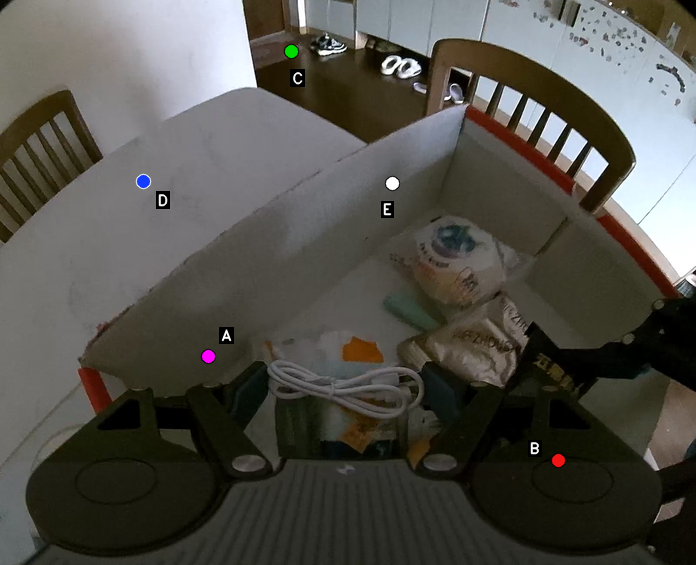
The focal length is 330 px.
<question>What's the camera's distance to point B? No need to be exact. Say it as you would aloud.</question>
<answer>five centimetres</answer>
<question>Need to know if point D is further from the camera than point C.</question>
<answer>no</answer>
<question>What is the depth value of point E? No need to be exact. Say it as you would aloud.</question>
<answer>twenty centimetres</answer>
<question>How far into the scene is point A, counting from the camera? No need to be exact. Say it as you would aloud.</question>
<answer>nineteen centimetres</answer>
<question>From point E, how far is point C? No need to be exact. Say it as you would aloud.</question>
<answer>two hundred fifty-five centimetres</answer>
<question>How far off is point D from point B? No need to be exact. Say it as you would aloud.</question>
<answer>forty-one centimetres</answer>
